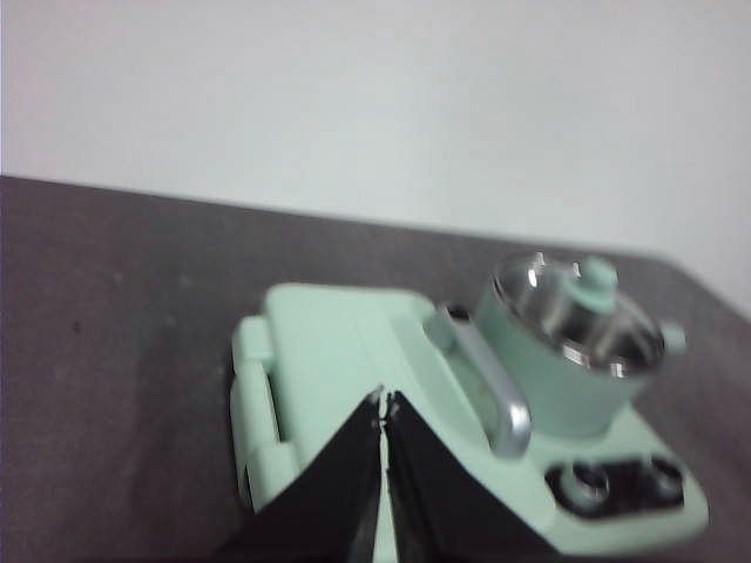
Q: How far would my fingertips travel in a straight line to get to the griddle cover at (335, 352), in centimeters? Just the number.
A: 29.0
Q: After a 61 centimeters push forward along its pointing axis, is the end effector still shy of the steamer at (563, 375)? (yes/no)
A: No.
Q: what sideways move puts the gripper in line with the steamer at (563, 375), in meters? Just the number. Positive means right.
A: +0.139
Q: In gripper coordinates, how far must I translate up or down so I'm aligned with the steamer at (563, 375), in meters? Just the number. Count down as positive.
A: +0.143
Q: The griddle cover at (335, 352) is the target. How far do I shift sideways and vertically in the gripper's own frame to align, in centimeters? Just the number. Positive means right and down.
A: (-3.9, +12.3)
